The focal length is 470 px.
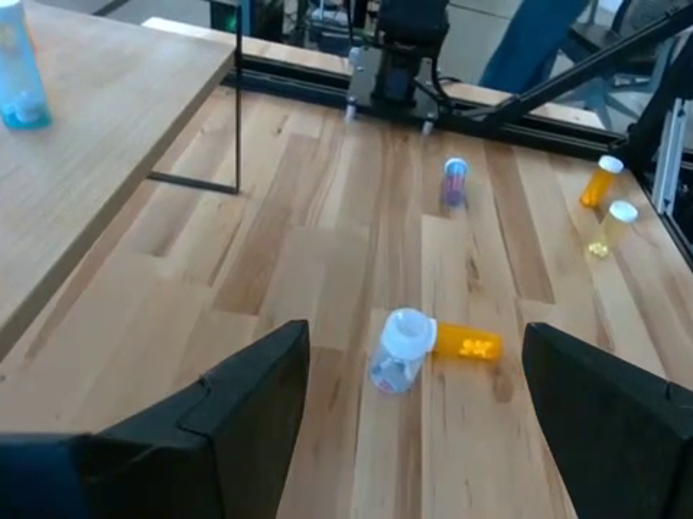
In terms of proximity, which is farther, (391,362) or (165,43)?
(165,43)

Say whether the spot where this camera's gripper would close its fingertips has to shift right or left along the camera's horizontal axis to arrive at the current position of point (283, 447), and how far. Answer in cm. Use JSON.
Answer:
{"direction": "left", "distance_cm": 3.0}

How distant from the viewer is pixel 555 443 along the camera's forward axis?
0.088m

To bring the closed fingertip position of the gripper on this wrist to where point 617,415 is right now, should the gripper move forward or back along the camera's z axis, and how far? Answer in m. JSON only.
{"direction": "back", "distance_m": 0.039}

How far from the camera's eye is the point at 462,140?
643 mm

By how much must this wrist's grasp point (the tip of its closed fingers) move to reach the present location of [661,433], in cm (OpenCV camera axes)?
(2.4, 0.4, -4.8)

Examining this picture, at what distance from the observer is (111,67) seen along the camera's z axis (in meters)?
0.331

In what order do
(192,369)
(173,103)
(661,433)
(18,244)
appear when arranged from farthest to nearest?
1. (192,369)
2. (173,103)
3. (18,244)
4. (661,433)

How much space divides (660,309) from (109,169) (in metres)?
0.493

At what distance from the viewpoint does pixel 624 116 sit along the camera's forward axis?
2.670m

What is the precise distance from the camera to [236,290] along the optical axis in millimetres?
395

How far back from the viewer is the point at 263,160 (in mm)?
537

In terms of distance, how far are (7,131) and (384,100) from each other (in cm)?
46.6

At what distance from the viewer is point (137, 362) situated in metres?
0.337

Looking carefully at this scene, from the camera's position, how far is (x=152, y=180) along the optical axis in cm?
48.4

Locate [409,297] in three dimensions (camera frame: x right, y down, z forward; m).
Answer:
(0.057, 0.034, 0.415)

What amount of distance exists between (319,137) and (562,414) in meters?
0.541

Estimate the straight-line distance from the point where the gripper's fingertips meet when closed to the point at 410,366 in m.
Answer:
0.224

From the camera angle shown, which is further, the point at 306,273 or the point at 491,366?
the point at 306,273

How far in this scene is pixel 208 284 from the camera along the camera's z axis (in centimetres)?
39.7

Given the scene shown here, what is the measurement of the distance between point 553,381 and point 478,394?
0.282 m

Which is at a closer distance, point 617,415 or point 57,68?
point 617,415

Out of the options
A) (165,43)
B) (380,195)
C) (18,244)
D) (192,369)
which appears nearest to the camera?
(18,244)

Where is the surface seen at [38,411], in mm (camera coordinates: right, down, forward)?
(-191, 95, 304)

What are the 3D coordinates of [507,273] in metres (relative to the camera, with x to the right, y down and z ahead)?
(0.162, 0.014, 0.457)

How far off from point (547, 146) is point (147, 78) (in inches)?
21.02

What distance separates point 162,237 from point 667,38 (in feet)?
1.989
